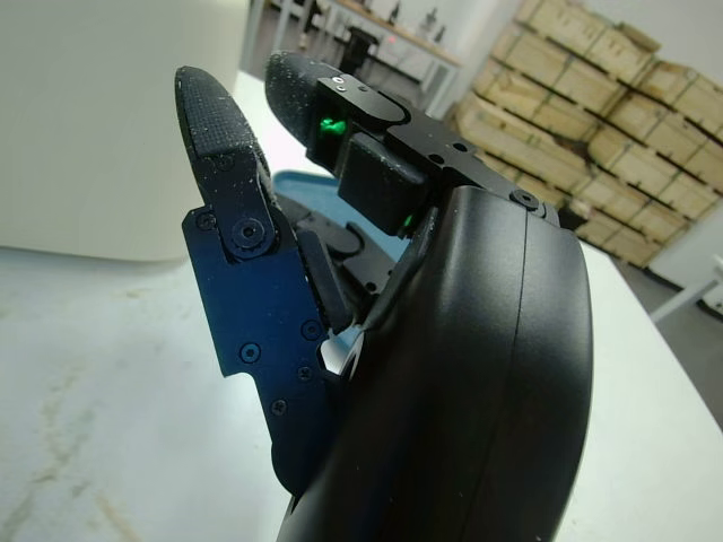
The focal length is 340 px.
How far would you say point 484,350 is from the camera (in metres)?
0.055

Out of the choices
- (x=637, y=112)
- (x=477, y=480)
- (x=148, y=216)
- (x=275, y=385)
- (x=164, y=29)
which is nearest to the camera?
(x=477, y=480)

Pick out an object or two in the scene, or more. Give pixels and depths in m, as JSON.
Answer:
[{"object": "toaster", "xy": [103, 113], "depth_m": 0.153}]

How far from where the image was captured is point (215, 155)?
7.5 centimetres

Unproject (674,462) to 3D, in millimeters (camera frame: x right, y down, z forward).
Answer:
(310, 188, 315)

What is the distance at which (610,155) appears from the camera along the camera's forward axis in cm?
262.3

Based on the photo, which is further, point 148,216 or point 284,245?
point 148,216

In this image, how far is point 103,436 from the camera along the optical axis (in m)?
0.150

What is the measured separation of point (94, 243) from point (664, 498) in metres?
0.474

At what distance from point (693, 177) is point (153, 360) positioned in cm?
362.9

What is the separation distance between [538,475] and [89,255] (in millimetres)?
240

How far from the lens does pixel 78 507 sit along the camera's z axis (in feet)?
0.427

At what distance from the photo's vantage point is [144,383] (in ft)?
0.566

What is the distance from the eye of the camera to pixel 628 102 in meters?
2.495

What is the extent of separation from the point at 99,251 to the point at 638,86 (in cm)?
340.6

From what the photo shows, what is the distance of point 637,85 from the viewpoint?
2428 millimetres

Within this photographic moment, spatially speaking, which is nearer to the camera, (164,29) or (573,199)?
(164,29)

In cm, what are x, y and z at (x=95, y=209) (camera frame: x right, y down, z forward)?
(-13.9, -3.1, 18.3)
